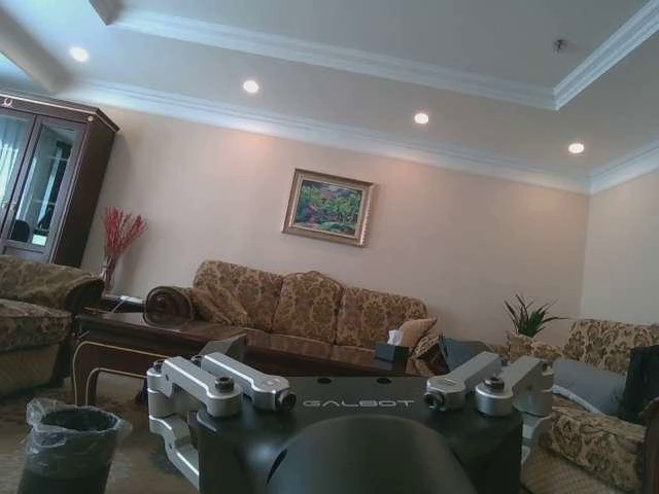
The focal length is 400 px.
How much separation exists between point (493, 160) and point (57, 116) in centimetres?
402.8

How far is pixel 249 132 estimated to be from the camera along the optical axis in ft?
12.921

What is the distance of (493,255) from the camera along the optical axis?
3852 mm

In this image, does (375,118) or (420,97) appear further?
(375,118)

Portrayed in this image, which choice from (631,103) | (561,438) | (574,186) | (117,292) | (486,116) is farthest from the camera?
(574,186)

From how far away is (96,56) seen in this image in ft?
11.332

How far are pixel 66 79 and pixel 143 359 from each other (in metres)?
3.628

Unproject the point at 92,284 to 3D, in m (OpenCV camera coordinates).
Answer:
(-1.351, 0.202, 2.328)

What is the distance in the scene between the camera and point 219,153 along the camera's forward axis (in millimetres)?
3892

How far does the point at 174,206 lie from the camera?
12.457 ft

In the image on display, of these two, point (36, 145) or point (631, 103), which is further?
point (36, 145)

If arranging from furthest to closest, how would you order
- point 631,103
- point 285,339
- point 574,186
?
point 574,186 → point 631,103 → point 285,339

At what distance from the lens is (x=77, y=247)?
11.759 feet

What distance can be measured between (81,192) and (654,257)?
4.756m

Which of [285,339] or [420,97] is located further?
[420,97]

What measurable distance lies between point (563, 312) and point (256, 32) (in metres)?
3.642

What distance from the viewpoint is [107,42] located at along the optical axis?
3223 millimetres

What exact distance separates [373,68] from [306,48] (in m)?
0.521

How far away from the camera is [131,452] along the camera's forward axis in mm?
1594

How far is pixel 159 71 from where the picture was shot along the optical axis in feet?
11.611

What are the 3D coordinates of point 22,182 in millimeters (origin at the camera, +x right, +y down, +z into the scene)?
(-2533, -565, 3341)

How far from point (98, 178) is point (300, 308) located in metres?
2.229

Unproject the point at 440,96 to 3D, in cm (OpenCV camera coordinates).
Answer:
(91.0, -120.8, 314.2)
